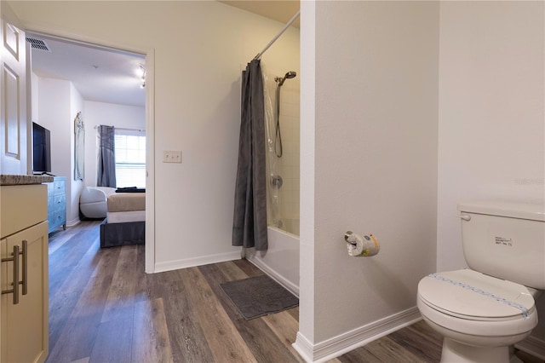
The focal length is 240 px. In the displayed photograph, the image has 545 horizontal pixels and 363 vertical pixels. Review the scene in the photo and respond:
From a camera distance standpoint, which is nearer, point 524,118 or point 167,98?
point 524,118

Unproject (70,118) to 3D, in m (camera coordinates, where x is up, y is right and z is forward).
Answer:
(1.07, -3.45, 4.08)

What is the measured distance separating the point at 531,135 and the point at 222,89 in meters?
2.29

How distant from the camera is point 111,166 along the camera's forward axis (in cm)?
522

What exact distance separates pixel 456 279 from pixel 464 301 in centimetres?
24

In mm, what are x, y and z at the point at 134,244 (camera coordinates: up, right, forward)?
(-784, -1732, 2994)

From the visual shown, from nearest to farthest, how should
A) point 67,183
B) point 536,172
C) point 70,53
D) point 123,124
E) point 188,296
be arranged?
point 536,172 → point 188,296 → point 70,53 → point 67,183 → point 123,124

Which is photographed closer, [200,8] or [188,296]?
[188,296]

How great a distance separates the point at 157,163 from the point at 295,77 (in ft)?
5.10

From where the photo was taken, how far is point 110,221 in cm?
290

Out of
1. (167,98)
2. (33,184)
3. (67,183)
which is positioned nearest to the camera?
(33,184)

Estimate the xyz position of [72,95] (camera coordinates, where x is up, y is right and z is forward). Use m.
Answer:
(1.51, -3.49, 4.18)

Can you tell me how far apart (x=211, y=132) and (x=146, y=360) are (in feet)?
6.01

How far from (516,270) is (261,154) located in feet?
5.66

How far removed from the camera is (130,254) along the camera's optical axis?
104 inches

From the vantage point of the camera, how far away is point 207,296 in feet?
5.67

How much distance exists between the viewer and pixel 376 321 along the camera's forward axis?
132 cm

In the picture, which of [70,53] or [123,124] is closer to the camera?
[70,53]

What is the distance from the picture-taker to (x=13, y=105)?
1672 mm

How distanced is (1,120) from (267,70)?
2004mm

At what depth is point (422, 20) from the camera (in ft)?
4.91

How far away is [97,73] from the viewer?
3734 mm

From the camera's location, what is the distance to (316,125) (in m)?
1.12
